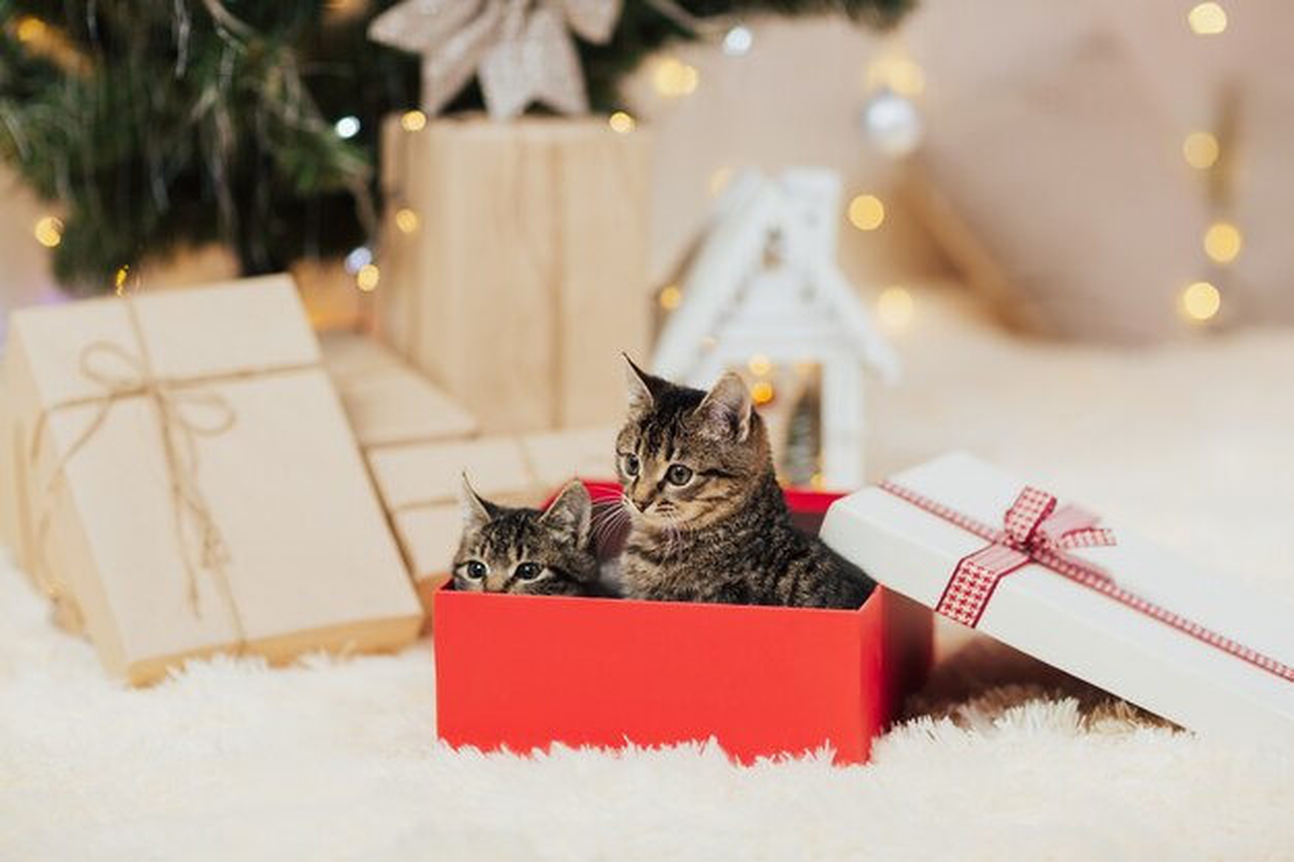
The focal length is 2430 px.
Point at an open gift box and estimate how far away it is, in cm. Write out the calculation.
Position in the image: (674, 666)
Edge pixels: (439, 670), (927, 666)
Size in the image = sqrt((927 - 439)^2 + (670 - 666)^2) = 488 px
Real size ≈ 29.6 cm
Distance from the camera = focal length * real size / size in the image = 2430 * 29.6 / 488 = 147.4 cm
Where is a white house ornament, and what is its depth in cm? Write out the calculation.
Position in the image: (780, 304)
Edge pixels: (734, 180), (850, 486)
Size in the image = sqrt((850 - 734)^2 + (486 - 180)^2) = 327 px
Real size ≈ 26.5 cm
Distance from the camera = focal length * real size / size in the image = 2430 * 26.5 / 327 = 196.9 cm
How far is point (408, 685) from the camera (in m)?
1.642
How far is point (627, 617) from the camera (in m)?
1.464
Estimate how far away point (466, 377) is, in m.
1.942
